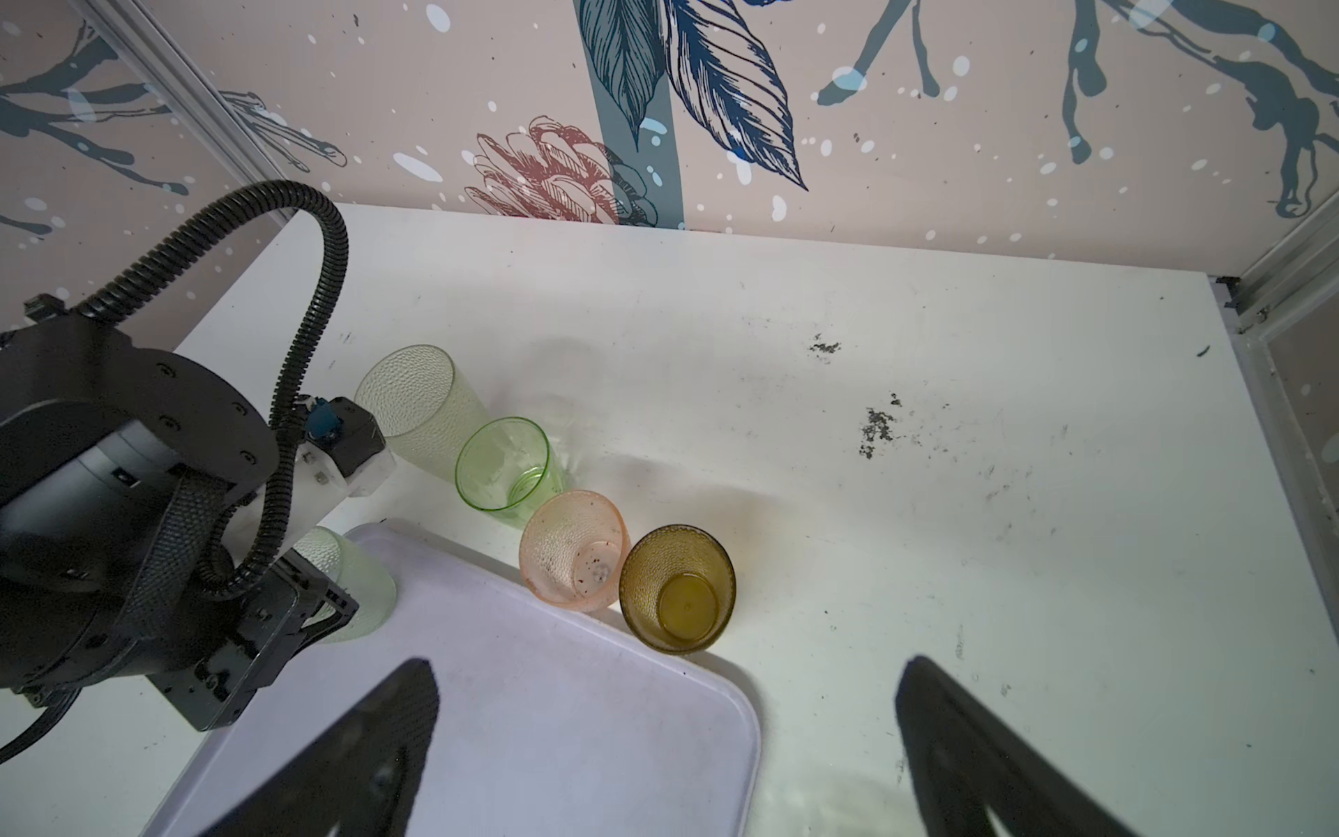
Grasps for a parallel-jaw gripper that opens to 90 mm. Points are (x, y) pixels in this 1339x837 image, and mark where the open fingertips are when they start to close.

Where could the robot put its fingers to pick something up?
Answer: [[611, 632], [651, 525]]

